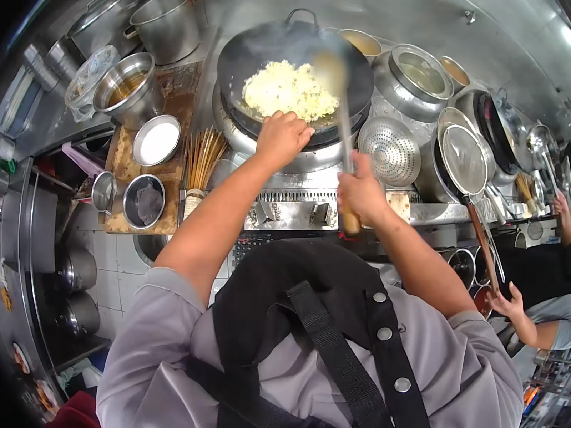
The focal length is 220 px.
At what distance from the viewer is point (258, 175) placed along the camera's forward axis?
373 mm

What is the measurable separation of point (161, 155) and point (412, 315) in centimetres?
64.1

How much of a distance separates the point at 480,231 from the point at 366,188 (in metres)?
0.47

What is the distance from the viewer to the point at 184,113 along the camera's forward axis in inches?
24.15

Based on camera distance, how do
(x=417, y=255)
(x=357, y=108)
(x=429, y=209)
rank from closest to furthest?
(x=417, y=255) → (x=357, y=108) → (x=429, y=209)

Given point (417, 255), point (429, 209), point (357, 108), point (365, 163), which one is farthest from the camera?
point (429, 209)

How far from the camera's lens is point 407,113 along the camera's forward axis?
714mm

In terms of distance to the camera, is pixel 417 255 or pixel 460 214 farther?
pixel 460 214

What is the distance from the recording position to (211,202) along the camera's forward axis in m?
0.31

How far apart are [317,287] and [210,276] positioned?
165 mm

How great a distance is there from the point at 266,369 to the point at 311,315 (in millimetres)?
62

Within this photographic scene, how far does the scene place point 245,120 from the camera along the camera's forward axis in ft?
1.82

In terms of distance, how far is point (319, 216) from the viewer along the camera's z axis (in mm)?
601

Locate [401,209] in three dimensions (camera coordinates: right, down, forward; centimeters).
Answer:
(32.5, -1.3, 56.1)

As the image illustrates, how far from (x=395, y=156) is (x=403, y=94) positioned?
11.00 inches

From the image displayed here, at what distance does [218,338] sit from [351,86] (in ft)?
1.96

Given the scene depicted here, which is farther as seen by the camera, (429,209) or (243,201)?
(429,209)

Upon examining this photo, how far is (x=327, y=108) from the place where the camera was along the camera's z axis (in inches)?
21.96

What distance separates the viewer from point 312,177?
1047 mm

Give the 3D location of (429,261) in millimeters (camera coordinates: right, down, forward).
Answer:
(221, 75, 282)

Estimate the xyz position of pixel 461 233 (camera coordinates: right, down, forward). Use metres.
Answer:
(1.504, 0.180, 1.441)

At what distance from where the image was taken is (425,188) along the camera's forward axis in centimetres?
67.0
